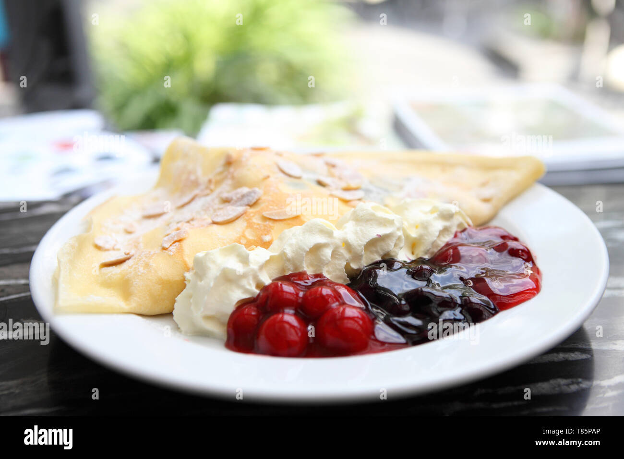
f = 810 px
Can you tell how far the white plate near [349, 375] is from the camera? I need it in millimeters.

304 mm.

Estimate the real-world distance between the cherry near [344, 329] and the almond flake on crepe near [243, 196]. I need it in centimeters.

11.3 cm.

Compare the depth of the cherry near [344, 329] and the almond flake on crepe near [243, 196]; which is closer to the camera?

The cherry.

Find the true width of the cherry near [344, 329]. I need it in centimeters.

2.2 cm.

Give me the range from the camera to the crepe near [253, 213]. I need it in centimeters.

39.9 cm.

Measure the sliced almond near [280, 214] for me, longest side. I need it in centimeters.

1.8 cm.

